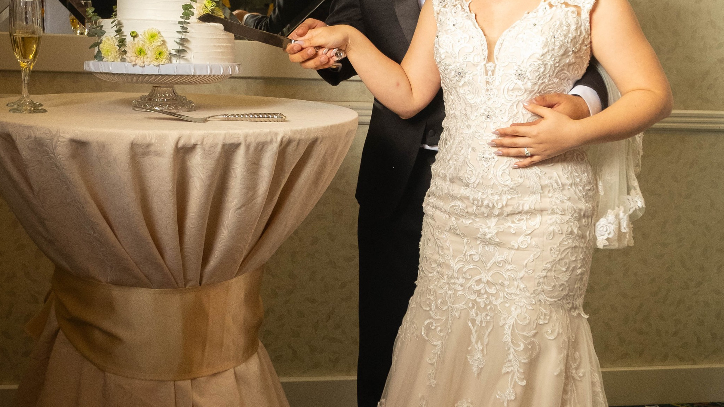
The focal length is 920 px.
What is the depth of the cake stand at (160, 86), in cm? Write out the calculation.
Endpoints: (84, 69), (239, 73)
Physical size ~ 34.2 cm
Size in the image = sqrt((239 - 84)**2 + (73 - 69)**2) = 155 px
Distance from the camera = focal length * physical size / size in the image = 920 * 34.2 / 155 = 203.0 cm
